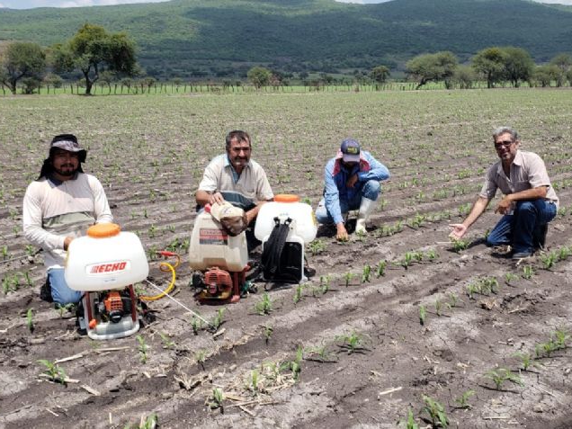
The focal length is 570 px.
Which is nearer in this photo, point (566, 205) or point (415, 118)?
point (566, 205)

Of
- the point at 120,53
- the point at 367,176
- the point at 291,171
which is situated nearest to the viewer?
the point at 367,176

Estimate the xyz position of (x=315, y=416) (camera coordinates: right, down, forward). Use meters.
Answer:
(0.19, 1.34, 3.75)

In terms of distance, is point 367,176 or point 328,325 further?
point 367,176

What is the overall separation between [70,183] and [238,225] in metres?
1.70

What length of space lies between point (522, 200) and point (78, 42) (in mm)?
69171

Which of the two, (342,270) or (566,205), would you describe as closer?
(342,270)

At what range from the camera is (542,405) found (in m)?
3.81

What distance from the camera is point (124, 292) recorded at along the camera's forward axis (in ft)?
16.4

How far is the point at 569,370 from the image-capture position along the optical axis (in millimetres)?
4226

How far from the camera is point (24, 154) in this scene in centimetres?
1562

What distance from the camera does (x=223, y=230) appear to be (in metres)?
5.31

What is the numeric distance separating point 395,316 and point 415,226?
3.16 metres

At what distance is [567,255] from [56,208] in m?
5.71

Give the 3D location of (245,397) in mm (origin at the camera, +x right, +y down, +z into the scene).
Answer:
(-281, 1265, 3945)

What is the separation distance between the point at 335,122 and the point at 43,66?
64898 millimetres

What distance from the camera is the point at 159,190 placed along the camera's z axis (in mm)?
10998

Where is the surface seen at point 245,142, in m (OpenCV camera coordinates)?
(-0.43, -0.75, 5.99)

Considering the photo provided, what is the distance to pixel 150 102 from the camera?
43579mm

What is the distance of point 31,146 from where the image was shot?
17.3 meters

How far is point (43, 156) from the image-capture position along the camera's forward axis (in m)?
15.2

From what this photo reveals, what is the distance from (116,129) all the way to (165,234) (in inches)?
615

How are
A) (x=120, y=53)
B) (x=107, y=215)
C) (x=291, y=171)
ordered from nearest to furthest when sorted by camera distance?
(x=107, y=215)
(x=291, y=171)
(x=120, y=53)
